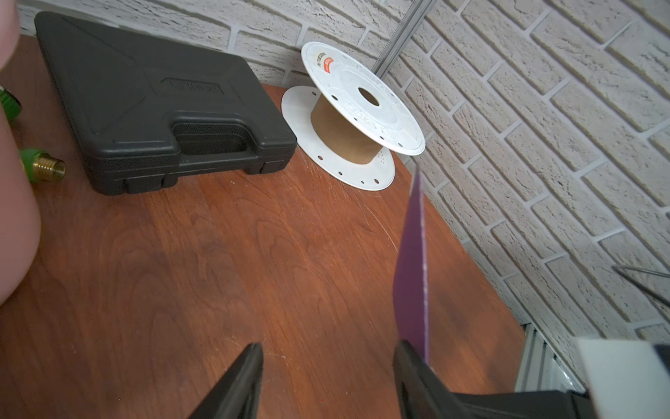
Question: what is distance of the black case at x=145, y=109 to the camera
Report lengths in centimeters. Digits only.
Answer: 23.7

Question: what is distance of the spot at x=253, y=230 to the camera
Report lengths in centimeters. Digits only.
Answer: 29.5

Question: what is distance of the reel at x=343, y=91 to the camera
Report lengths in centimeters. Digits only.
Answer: 41.5

